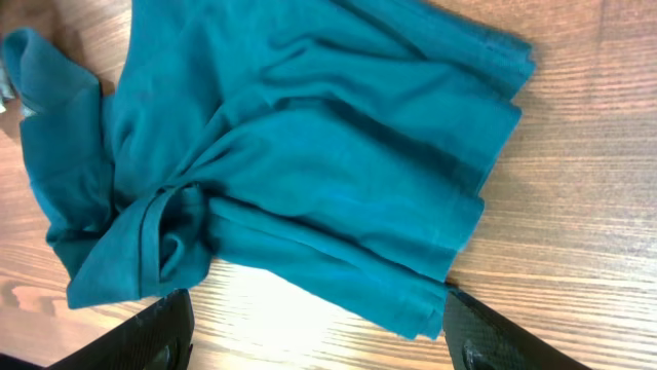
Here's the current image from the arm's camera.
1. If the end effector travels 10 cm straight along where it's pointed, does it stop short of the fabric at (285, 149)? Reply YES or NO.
YES
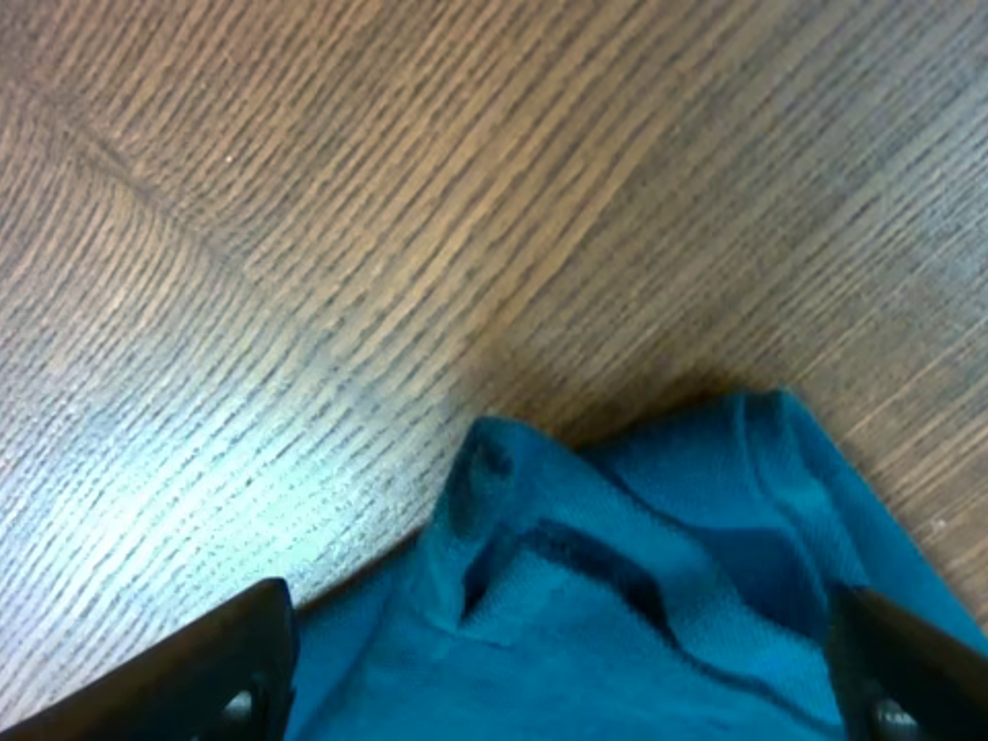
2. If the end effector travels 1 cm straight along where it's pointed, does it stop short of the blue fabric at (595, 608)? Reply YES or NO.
YES
